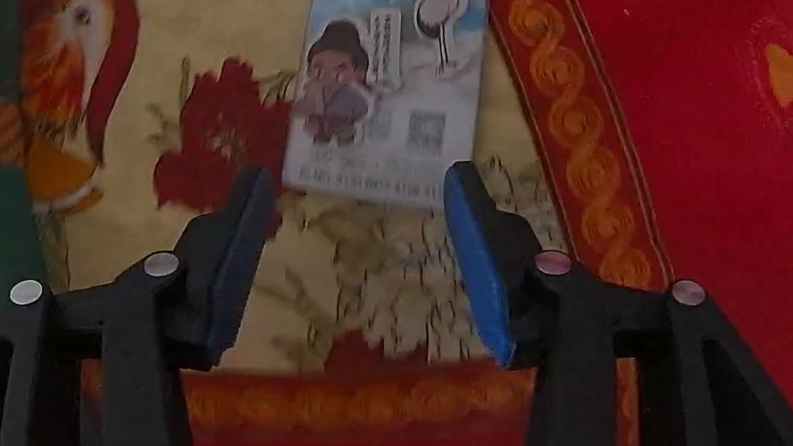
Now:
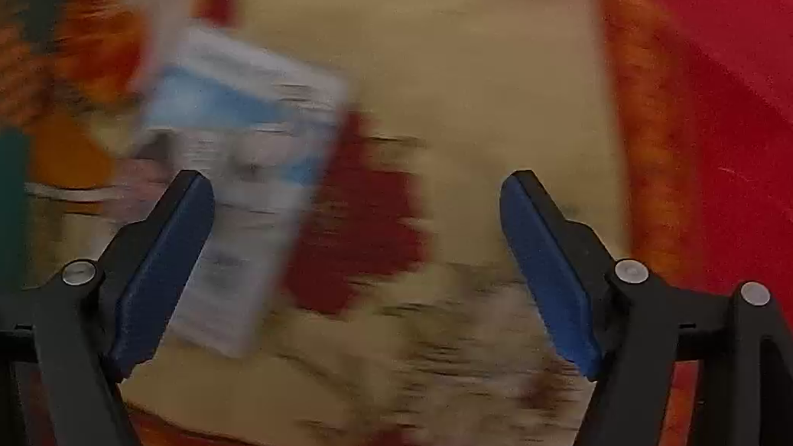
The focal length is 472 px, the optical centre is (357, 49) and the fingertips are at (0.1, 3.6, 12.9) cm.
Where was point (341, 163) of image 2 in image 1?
[240, 108]
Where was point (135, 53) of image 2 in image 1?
[79, 75]
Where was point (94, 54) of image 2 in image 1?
[50, 87]
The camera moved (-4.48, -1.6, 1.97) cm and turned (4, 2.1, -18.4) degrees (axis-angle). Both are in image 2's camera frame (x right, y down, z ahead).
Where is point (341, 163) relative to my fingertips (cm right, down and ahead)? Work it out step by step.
Match in image 1: (240, 108)
Lens distortion: small
Corrected for the turn = (240, 108) rotated by (-4, -2.1, 18.4) degrees = (202, 98)
Disparity in x = 202 − 341 = -139 px
Pixels from centre = 202 − 357 = -155 px
Depth = (focal length × move right − pixels from centre × move ahead) ÷ disparity = (472 × (-4.48) − (-155) × 1.97) ÷ (-139) = (-2114.56 − (-305.35)) ÷ (-139) = -1809.21 ÷ (-139) = 13.0 cm
Right of the camera = (x − centre x) × depth ÷ focal length = (341 − 357) × 13.0 ÷ 472 = -0.4 cm
Down from the camera = (y − centre y) × depth ÷ focal length = (163 − 49) × 13.0 ÷ 472 = 3.1 cm
Offset = (right, down, depth) − fingertips = (-0.4, 3.1, 13.0) − (0.1, 3.6, 12.9) = (-0.5, -0.5, 0.1) cm
If I closed now, would that point be between the fingertips? yes
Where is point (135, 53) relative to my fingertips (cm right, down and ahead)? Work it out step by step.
Match in image 1: (79, 75)
Lens distortion: too large to triangulate
Depth ≈ 14.1 cm
Right of the camera ≈ -7.2 cm
Down from the camera ≈ 0.1 cm
Offset = (right, down, depth) − fingertips = (-7.2, 0.1, 14.1) − (0.1, 3.6, 12.9) = (-7.3, -3.5, 1.2) cm
If I closed now, would that point be between the fingertips? no
